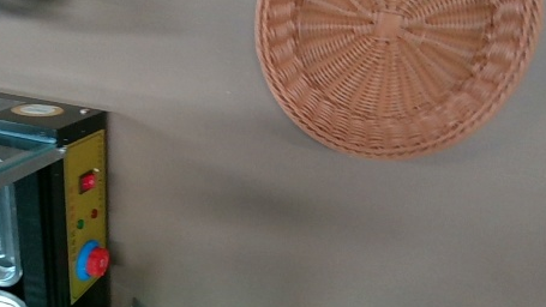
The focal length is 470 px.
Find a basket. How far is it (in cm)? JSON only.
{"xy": [399, 7], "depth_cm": 52.2}
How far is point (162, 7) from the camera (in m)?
0.583
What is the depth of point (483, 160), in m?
0.577
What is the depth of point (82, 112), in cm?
61.6
